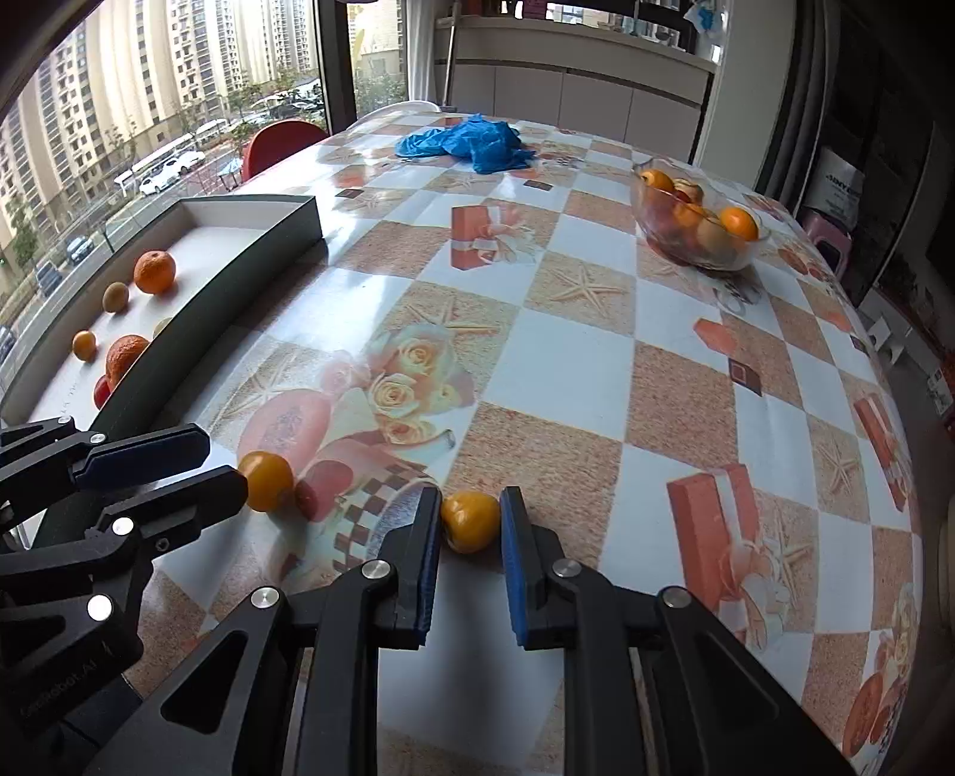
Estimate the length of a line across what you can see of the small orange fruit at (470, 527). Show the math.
Actual size ≈ 2.0 cm
Edges: (470, 490), (470, 553)
Apparent size = 553 − 490 = 63 px
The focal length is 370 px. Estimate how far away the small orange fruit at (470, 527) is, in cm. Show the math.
Distance = focal length × actual size ÷ apparent size = 370 × 2.0 ÷ 63 = 11.7 cm
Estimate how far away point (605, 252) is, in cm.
22.8
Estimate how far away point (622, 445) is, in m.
0.142
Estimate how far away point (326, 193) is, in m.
0.288
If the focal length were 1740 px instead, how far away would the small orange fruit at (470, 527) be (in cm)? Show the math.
Distance = focal length × actual size ÷ apparent size = 1740 × 2.0 ÷ 63 = 55.2 cm
